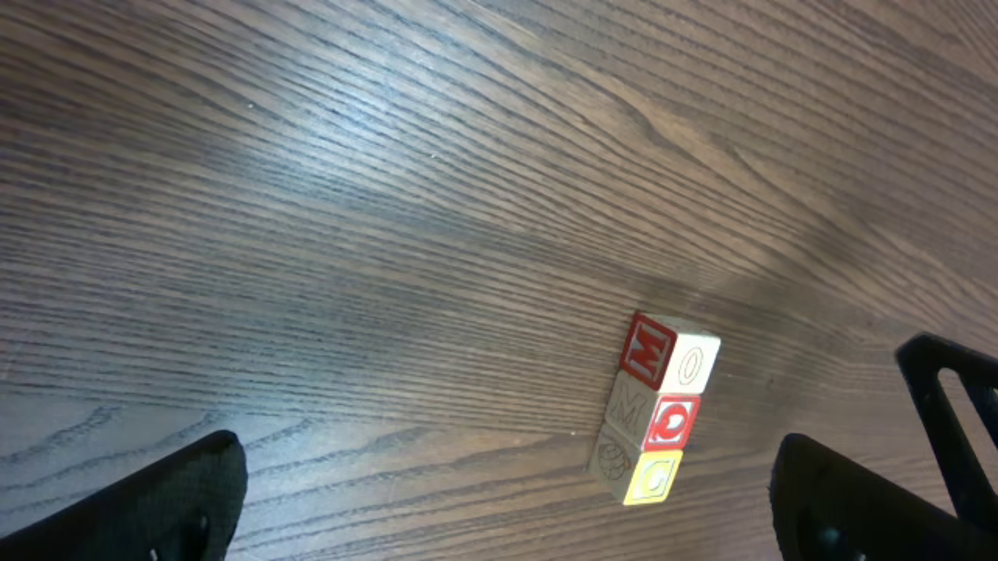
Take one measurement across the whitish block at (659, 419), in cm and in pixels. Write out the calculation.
Physical span ~ 4.1 cm
Endpoints: (609, 402), (690, 430)
Span in pixels = sqrt((690 - 609)**2 + (430 - 402)**2) = 86 px
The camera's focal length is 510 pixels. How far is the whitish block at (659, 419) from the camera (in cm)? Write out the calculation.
Depth = focal length * physical span / span in pixels = 510 * 4.1 / 86 = 24.3 cm
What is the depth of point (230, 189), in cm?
16.1
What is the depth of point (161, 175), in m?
0.15
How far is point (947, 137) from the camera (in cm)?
33.5
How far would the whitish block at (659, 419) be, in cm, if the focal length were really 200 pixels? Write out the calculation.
Depth = focal length * physical span / span in pixels = 200 * 4.1 / 86 = 9.5 cm
